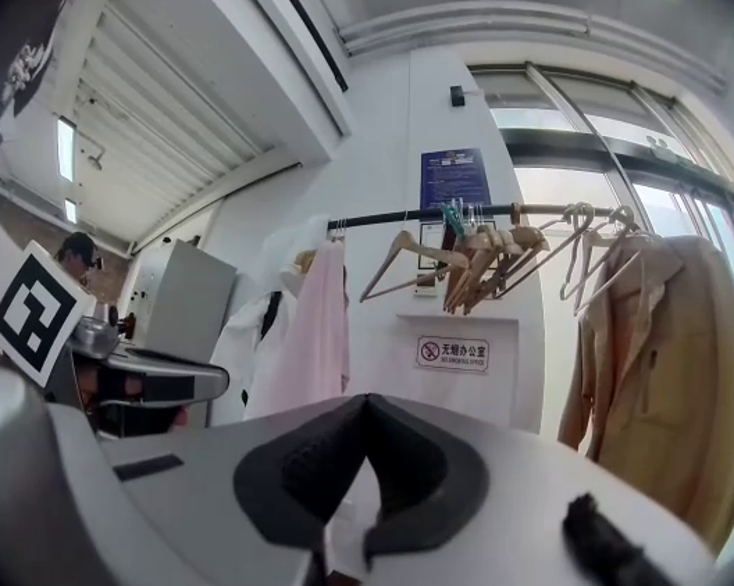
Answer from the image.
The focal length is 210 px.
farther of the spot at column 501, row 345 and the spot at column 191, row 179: the spot at column 191, row 179
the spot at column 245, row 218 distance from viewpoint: 151.6 cm
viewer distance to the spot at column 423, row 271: 76.9 cm
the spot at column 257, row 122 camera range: 133.6 cm
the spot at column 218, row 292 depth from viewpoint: 110.9 cm
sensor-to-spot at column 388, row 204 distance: 98.2 cm
